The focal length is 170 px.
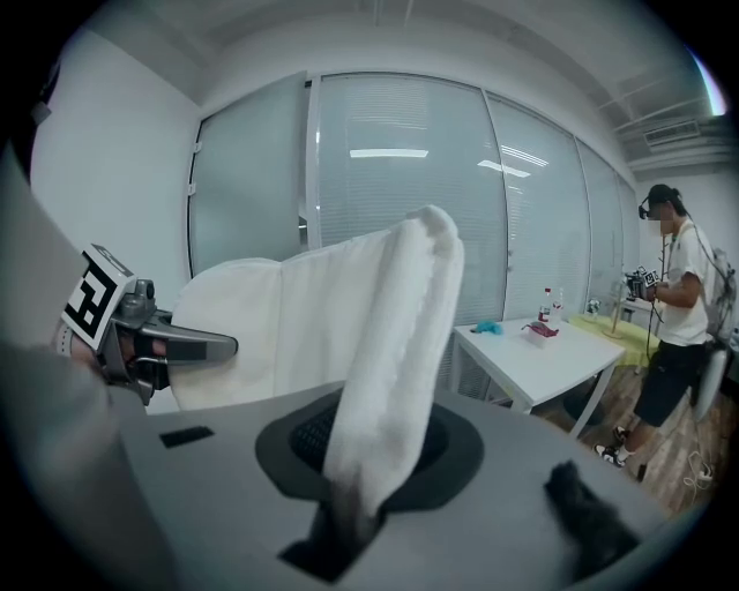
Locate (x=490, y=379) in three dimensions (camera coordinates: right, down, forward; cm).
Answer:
(87.4, 62.0, 105.8)

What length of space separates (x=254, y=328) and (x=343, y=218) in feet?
2.71

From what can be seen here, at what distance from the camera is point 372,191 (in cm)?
83.6

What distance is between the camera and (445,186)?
819 mm

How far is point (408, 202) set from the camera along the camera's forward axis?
84.5 cm

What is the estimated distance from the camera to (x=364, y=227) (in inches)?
34.51

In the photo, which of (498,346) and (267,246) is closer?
(498,346)

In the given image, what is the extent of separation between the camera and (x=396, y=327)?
0.267 ft

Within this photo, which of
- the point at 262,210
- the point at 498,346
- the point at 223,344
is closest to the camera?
the point at 223,344

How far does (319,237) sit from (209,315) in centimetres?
80.4

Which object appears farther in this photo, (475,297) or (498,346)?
(475,297)

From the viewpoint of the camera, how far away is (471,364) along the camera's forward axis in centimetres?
101.8

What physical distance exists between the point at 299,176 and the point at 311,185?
0.09 meters

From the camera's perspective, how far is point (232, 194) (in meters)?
0.75

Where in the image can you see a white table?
(542, 357)

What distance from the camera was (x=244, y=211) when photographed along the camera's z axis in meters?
0.77

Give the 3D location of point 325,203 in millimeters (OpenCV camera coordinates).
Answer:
(-244, -486, 853)

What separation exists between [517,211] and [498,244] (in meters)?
0.27
